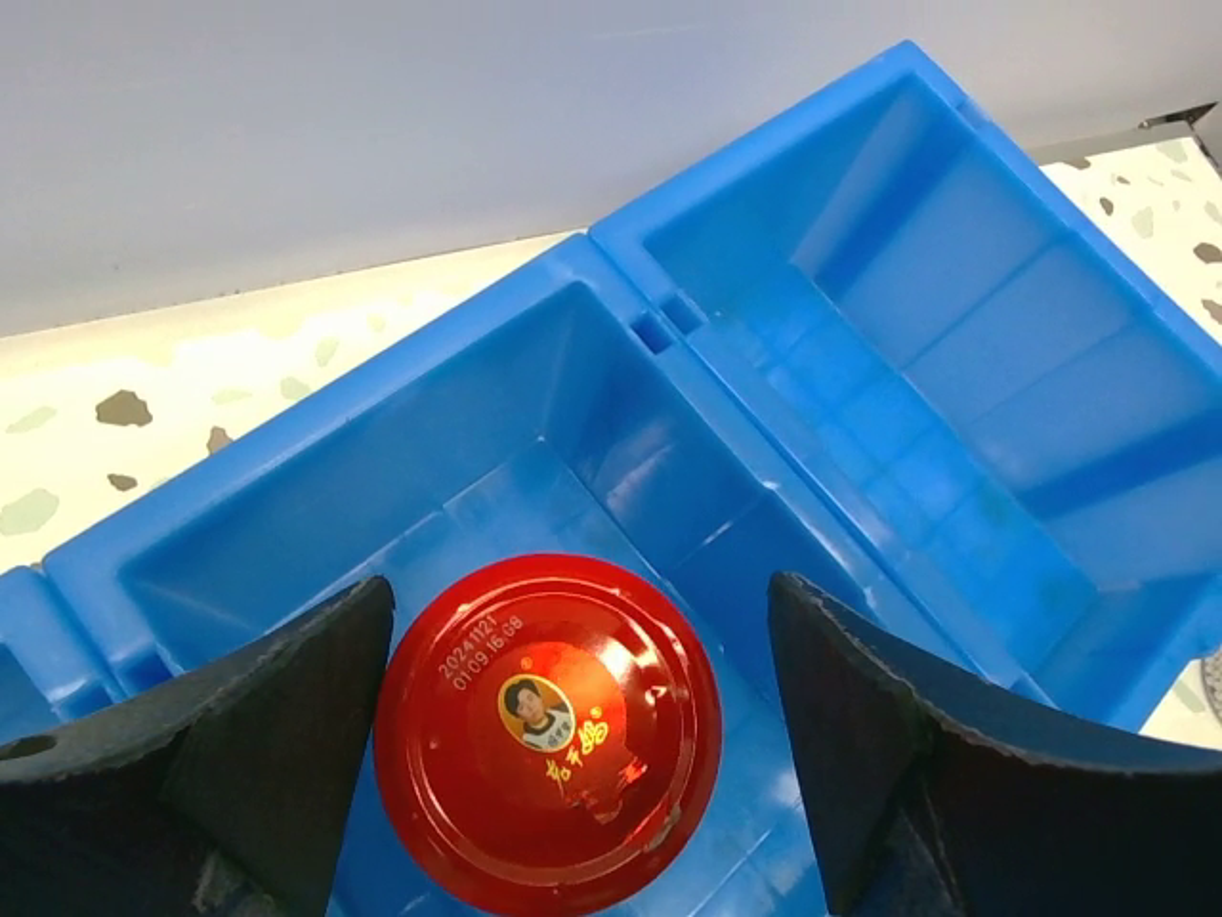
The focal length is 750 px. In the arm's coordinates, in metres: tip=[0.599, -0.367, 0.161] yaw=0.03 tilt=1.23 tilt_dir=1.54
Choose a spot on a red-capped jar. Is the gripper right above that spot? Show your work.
Red-capped jar: at (547, 734)
Where the gripper would land: (582, 587)
Gap right in the image ≈ -0.007 m
Gap up in the image ≈ -0.028 m
Image right, in the arm's axes = (cos(yaw), sin(yaw)) = (cos(0.03), sin(0.03)) = (1.000, 0.030)
Image up, in the arm's axes = (-sin(yaw), cos(yaw)) = (-0.030, 1.000)
Move = gap right × image right + gap up × image up = -0.007 × (1.000, 0.030) + (-0.028) × (-0.030, 1.000) = (-0.006, -0.028) m
Target = tip + move = (0.599, -0.367) + (-0.006, -0.028) = (0.593, -0.395) m
Length of the move = √((-0.006)² + (-0.028)²) = 0.029 m
Lined up (within 0.02 m)? 0.029 ≥ 0.02, so no
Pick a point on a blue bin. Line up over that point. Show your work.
Blue bin: at (573, 287)
Where the gripper would land: (582, 587)
Gap right in the image ≈ 0.000 m
Gap up in the image ≈ 0.089 m
Image right, in the arm's axes = (cos(yaw), sin(yaw)) = (cos(0.03), sin(0.03)) = (1.000, 0.030)
Image up, in the arm's axes = (-sin(yaw), cos(yaw)) = (-0.030, 1.000)
Move = gap right × image right + gap up × image up = 0.000 × (1.000, 0.030) + 0.089 × (-0.030, 1.000) = (-0.003, 0.089) m
Target = tip + move = (0.599, -0.367) + (-0.003, 0.089) = (0.596, -0.278) m
Length of the move = √((-0.003)² + 0.089²) = 0.089 m
Lined up to begin with (within 0.02 m)? 0.089 ≥ 0.02, so no
